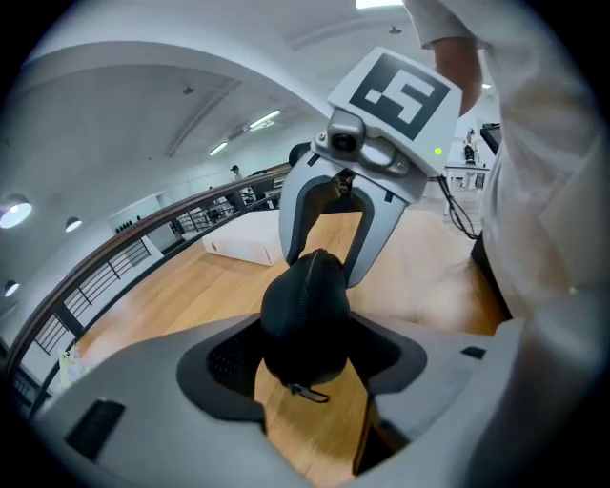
Operator: In this image, which is closer: the case at (305, 306) or the point at (309, 136)?
Robot: case at (305, 306)
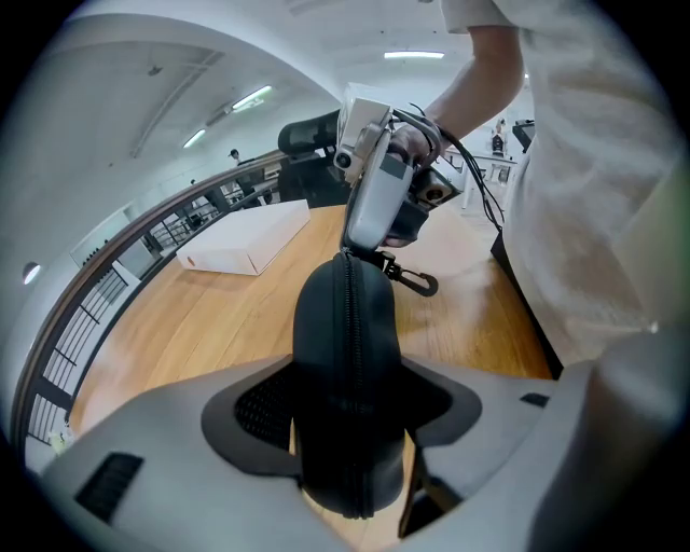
Operator: In this image, which is closer: the white box at (246, 238) or the point at (256, 147)?
Robot: white box at (246, 238)
